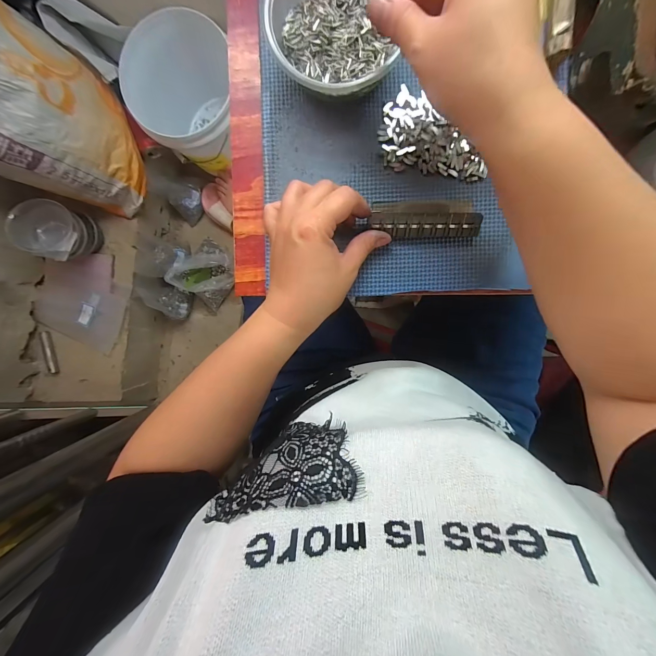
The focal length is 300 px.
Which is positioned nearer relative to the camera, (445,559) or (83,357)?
(445,559)

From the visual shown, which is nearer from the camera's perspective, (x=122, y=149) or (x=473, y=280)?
(x=473, y=280)

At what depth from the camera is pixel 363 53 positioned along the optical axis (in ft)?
0.81

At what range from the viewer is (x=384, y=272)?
0.28 metres

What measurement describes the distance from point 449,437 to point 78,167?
858 mm

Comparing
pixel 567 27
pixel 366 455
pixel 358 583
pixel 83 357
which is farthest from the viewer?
pixel 83 357

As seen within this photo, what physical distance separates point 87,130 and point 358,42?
2.225 ft

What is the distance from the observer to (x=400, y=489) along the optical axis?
17.9 centimetres

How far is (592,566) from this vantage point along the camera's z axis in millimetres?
135

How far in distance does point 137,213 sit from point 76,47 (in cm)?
33.3

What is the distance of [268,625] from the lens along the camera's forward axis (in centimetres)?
14.0

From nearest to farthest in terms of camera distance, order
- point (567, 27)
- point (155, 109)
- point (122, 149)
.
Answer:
point (567, 27)
point (122, 149)
point (155, 109)

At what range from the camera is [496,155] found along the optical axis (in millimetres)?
180

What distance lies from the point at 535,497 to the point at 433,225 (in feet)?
0.69

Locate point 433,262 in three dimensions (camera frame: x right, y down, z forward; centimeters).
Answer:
(9.9, -6.2, 28.2)

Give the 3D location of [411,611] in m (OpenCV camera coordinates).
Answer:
(0.041, 0.138, 0.146)

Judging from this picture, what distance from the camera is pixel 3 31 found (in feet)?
1.68

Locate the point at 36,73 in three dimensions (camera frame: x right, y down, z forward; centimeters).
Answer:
(-52.9, -46.2, 54.5)

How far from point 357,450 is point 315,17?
344 millimetres

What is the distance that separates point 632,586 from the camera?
0.426 feet

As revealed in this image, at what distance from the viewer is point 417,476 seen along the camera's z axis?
183mm

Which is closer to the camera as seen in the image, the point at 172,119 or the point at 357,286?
the point at 357,286

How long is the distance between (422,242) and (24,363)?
116.1 centimetres
